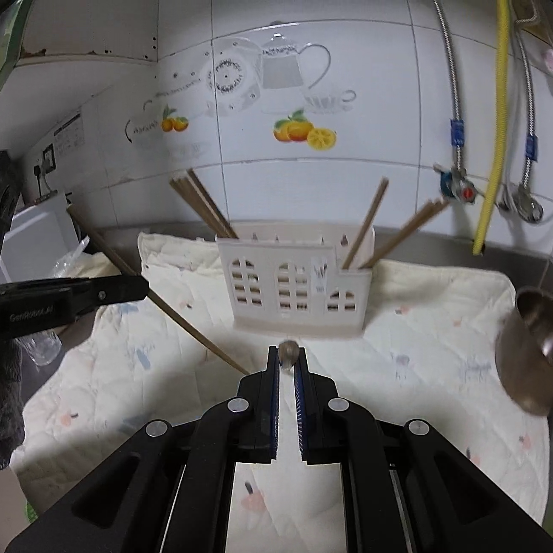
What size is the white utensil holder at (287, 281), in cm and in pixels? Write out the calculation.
True size ≈ 18.6 cm
Edges: (225, 276), (370, 282)
Apparent size = √((370 − 225)² + (282 − 276)²) = 145 px
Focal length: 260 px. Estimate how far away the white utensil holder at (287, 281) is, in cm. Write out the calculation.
Depth = focal length × true size ÷ apparent size = 260 × 18.6 ÷ 145 = 33.4 cm
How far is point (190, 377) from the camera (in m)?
0.309
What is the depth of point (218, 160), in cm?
41.7
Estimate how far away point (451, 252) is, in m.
0.367
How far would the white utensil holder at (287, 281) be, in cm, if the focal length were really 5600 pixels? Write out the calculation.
Depth = focal length × true size ÷ apparent size = 5600 × 18.6 ÷ 145 = 718.3 cm
